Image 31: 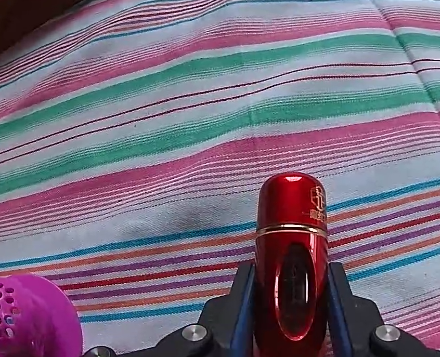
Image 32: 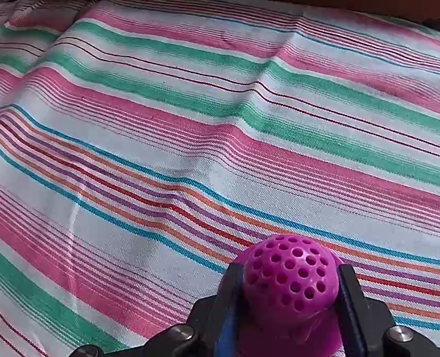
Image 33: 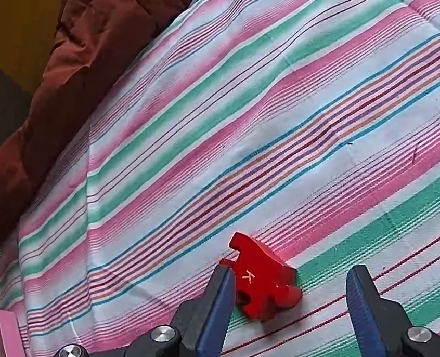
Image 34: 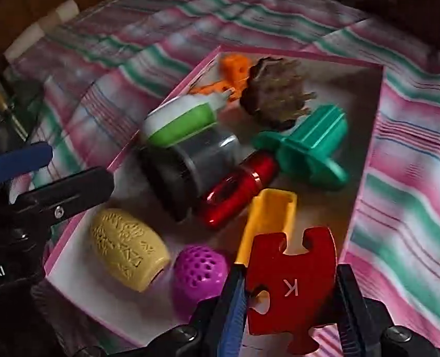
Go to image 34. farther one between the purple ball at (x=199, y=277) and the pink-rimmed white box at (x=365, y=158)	pink-rimmed white box
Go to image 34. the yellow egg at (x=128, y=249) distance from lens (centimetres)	20.5
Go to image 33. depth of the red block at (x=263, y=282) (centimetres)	15.0
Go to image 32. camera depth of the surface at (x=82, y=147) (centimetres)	17.2
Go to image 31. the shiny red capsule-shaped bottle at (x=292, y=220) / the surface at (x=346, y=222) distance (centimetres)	3.2
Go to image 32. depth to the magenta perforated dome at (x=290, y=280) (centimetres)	8.9
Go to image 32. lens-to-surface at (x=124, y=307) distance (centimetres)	12.1
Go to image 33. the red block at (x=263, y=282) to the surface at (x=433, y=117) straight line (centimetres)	12.5
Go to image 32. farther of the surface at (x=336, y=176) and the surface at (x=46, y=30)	surface at (x=46, y=30)
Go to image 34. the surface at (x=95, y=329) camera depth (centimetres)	20.4
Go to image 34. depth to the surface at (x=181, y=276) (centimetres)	17.5
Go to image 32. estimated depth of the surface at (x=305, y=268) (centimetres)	9.0
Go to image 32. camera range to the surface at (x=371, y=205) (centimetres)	14.0
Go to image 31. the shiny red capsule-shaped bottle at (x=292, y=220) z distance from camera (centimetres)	10.8
